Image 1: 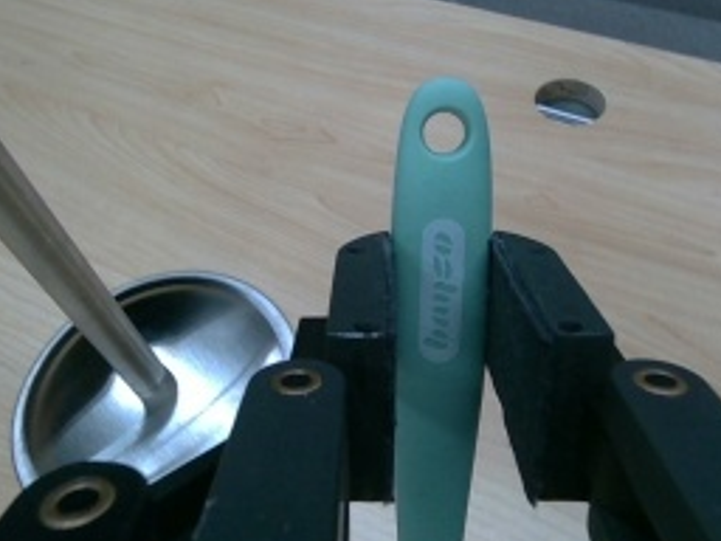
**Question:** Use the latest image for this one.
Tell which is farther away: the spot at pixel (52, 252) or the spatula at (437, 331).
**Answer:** the spot at pixel (52, 252)

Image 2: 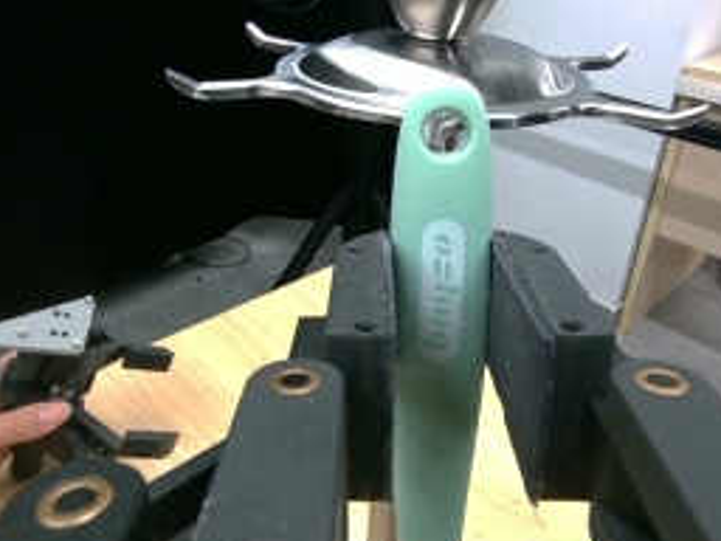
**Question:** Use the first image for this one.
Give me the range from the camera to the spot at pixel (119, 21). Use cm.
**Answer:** ~53.2 centimeters

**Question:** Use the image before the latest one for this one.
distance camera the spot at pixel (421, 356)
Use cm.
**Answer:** ~10.4 centimeters

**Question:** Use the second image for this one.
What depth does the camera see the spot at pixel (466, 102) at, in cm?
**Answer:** ~9.1 centimeters

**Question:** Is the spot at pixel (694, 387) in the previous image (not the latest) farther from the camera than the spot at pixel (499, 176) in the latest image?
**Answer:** no

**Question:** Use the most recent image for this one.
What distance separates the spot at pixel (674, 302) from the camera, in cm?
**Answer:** ~182.3 centimeters

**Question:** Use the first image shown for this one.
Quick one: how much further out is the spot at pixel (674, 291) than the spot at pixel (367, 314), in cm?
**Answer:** ~24.8 centimeters

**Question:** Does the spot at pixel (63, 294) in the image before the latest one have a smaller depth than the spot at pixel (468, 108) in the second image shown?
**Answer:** no

